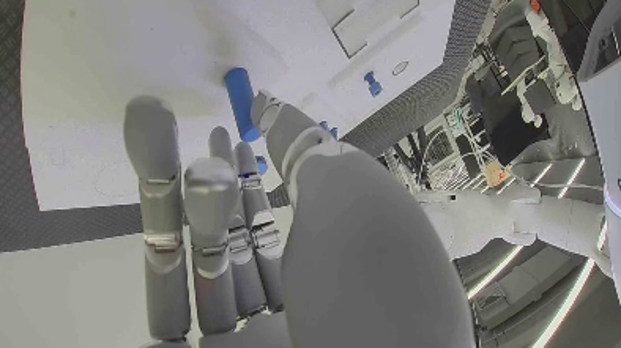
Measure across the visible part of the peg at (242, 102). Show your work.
Actual size ≈ 4.7 cm
Endpoints: (233, 68), (252, 141)
Size in the image = sqrt((252 - 233)^2 + (141 - 68)^2) = 75 px
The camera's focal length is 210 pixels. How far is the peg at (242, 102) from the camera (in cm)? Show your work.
Depth = focal length * actual size / size in the image = 210 * 4.7 / 75 = 13.2 cm
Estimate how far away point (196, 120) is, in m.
0.162
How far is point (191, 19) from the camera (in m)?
0.093
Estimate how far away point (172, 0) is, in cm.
7.9
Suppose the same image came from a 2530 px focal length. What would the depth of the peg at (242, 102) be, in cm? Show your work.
Depth = focal length * actual size / size in the image = 2530 * 4.7 / 75 = 158.5 cm
